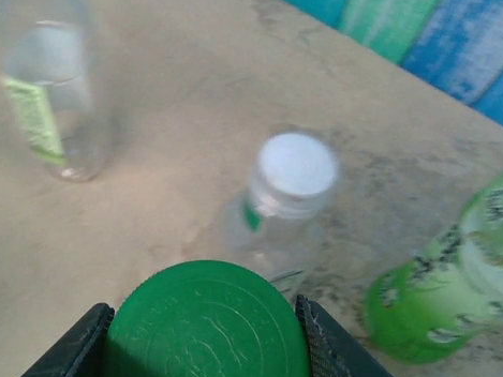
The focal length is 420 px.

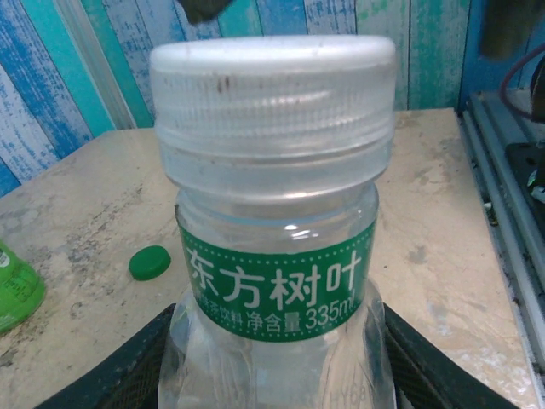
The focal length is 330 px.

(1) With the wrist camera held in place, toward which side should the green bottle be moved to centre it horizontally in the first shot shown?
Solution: Left
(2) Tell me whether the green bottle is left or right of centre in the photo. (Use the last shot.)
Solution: Left
